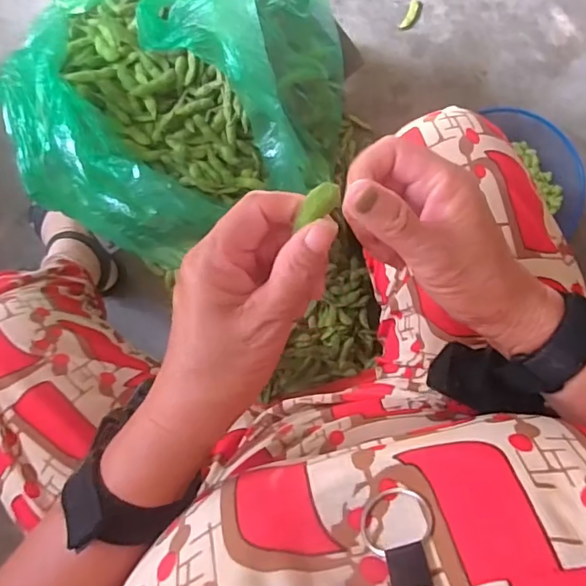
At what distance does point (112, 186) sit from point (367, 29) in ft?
1.856

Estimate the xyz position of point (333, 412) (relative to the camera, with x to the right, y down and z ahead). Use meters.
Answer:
(0.031, 0.086, 0.400)

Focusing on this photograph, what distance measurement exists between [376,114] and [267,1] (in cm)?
36.5

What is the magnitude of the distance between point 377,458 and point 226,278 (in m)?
0.109

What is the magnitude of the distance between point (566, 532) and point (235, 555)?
0.414ft

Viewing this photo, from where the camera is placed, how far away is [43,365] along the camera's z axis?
43.2cm

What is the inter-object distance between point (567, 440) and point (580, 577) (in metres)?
0.068

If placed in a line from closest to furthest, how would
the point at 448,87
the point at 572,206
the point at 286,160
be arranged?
the point at 286,160 < the point at 572,206 < the point at 448,87

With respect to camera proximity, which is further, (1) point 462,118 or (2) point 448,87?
(2) point 448,87

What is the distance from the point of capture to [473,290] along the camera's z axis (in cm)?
25.3

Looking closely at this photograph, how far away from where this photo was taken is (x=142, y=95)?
0.553 m

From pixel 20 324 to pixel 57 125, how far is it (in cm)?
20.6

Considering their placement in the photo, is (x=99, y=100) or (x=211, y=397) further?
(x=99, y=100)

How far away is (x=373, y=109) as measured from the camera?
0.864 metres

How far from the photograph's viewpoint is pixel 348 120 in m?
0.856

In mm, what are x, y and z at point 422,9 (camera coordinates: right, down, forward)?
(232, -508, 865)

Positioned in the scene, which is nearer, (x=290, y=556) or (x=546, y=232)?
(x=290, y=556)

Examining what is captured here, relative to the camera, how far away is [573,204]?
0.769m

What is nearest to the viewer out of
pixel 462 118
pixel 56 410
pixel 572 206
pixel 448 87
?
pixel 462 118

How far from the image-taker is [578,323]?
0.262 m

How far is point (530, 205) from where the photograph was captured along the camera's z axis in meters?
0.369

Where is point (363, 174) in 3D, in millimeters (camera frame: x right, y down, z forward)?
(37, -62, 262)

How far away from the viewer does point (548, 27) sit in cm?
85.6
